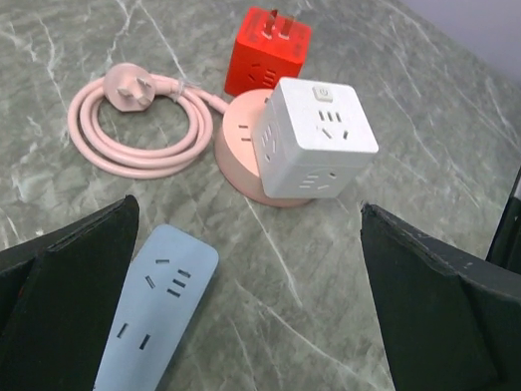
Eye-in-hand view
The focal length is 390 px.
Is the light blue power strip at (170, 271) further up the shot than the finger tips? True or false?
False.

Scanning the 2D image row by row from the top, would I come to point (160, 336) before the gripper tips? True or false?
False.

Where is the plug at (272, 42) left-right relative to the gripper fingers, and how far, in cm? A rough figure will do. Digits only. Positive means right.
1

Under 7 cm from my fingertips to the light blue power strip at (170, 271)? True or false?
False.

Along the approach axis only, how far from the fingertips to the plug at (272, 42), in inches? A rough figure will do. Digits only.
8

